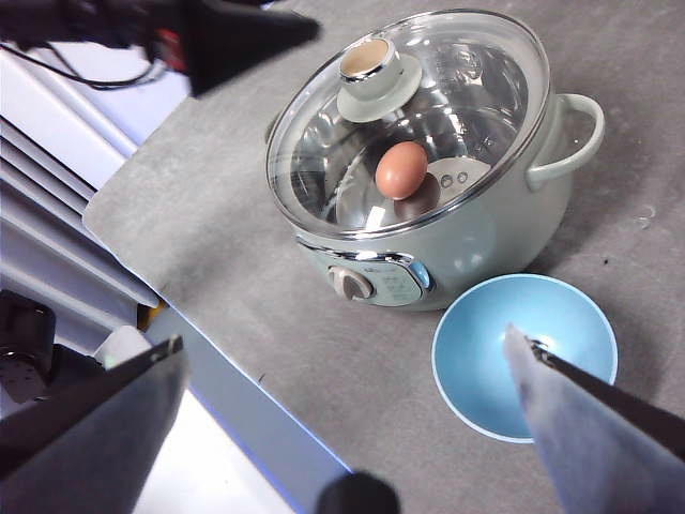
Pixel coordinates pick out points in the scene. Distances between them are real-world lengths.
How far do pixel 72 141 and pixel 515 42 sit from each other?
1410mm

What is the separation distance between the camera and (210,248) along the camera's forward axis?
2.049ft

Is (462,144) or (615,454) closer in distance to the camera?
(615,454)

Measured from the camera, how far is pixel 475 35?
1.294 ft

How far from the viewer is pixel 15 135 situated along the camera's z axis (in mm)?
1301

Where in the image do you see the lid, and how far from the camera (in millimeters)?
[471, 87], 424 millimeters

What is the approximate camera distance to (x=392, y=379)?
0.422 metres

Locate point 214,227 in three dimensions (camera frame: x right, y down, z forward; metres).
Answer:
(-0.182, -0.037, 0.645)

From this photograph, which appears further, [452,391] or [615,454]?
[452,391]

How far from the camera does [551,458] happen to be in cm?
11.2

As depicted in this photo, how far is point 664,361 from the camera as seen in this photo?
341 millimetres

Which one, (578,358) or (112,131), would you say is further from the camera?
(112,131)

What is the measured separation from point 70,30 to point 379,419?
0.362 meters

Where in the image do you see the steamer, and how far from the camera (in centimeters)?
(482, 241), 34.6 centimeters

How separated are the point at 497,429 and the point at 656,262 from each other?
185 millimetres

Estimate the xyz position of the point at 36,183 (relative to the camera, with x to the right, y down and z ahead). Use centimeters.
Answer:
(-89.0, -20.4, 137.3)

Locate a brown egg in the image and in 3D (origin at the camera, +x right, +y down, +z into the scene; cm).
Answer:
[401, 170], at (4.5, -7.5, 42.9)

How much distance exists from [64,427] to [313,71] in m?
0.738

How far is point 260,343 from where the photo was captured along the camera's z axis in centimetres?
50.6

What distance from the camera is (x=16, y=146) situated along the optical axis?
1.307 metres
